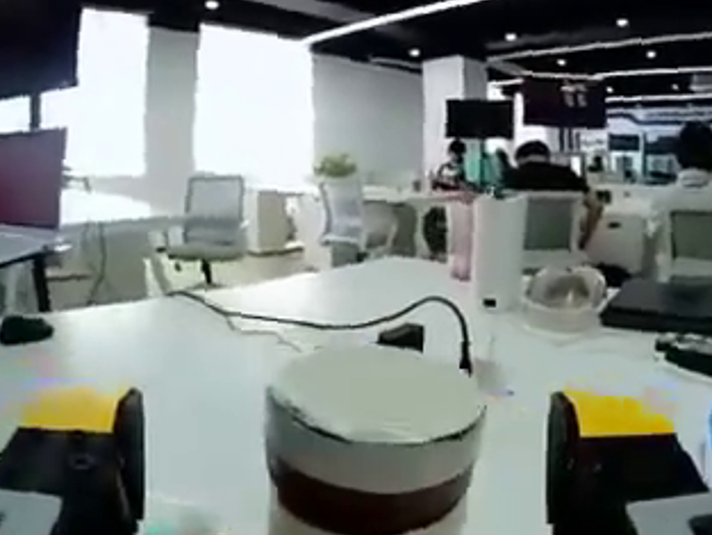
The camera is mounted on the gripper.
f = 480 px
Give me the depth of the surface at (x=531, y=187). Round it. Answer: around 2.3 meters
Does the surface at (x=394, y=55) or the cup lid at (x=374, y=406) sit farther from the camera? Answer: the surface at (x=394, y=55)
Can you tell if the surface at (x=531, y=51) is more than 10 meters away from the camera? Write 1 for yes and 0 for no. Answer: 0
camera to the surface at (x=187, y=522) distance pls
Round it. Answer: around 0.2 meters
Give me the range from the camera to the surface at (x=415, y=465). Round it. Answer: around 0.1 meters
